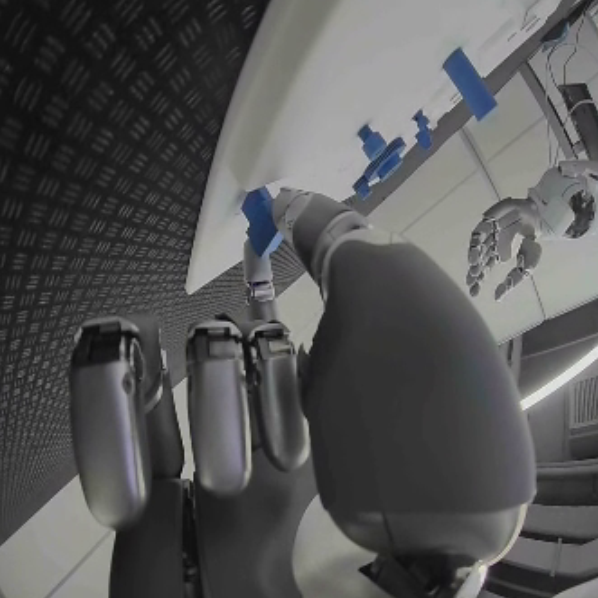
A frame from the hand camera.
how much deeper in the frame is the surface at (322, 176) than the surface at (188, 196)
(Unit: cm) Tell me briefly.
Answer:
Around 8.0 centimetres, I think.
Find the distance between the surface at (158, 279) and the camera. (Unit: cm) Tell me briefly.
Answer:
Somewhere near 13.3 centimetres.
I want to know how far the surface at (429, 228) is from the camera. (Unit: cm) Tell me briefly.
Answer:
Estimated at 144.7 centimetres.
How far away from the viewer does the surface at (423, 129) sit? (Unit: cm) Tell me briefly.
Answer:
20.6 centimetres or so.
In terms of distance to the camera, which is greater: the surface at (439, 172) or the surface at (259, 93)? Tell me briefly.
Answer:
The surface at (439, 172) is deeper.
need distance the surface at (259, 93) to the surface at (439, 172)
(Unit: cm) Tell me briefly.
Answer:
roughly 161.6 centimetres
